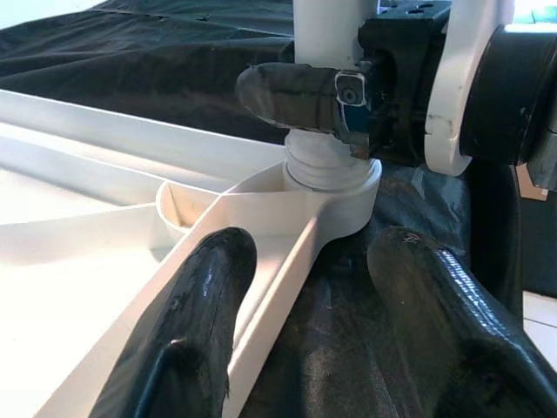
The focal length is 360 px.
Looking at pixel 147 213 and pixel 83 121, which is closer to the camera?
pixel 147 213

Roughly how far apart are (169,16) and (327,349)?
578mm

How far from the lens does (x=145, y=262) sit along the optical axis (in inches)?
7.46

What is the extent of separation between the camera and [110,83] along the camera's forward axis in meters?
0.34

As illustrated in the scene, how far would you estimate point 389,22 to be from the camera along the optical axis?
0.12 metres

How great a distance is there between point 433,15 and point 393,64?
18 mm

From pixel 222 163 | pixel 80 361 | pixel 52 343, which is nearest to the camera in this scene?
pixel 80 361

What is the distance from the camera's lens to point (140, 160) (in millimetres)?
249

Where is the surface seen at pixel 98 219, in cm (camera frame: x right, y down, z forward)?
(-10.0, 0.5, 19.3)

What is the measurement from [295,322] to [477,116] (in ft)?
0.36

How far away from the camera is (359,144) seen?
13.4 cm

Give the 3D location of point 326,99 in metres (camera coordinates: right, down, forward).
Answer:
(0.017, -0.040, 0.130)

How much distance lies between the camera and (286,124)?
15.2 centimetres

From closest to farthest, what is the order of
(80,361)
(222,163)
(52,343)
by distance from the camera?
(80,361)
(52,343)
(222,163)

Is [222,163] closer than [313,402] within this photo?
No

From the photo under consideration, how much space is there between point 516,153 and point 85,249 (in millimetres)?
205

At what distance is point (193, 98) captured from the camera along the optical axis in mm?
315

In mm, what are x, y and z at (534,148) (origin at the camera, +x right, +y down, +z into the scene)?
(80, -19, 111)

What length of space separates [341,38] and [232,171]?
0.363ft

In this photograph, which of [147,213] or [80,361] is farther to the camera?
[147,213]

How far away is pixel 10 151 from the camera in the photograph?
0.26 metres

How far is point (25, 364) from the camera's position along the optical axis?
6.01 inches

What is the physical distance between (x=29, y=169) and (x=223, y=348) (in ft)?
0.85
